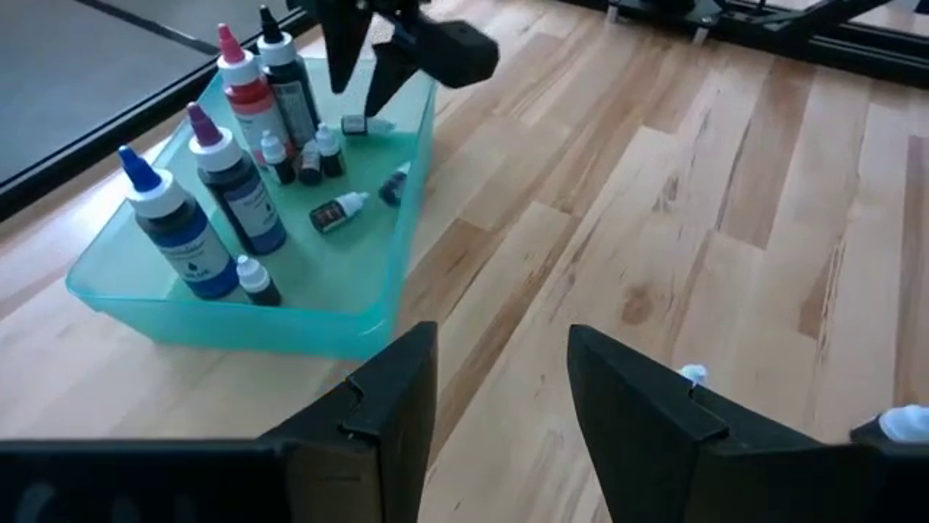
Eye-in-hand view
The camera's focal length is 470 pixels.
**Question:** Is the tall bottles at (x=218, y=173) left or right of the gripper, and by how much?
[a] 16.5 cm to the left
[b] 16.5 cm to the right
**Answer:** a

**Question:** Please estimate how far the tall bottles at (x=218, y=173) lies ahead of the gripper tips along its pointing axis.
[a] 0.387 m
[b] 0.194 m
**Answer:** b

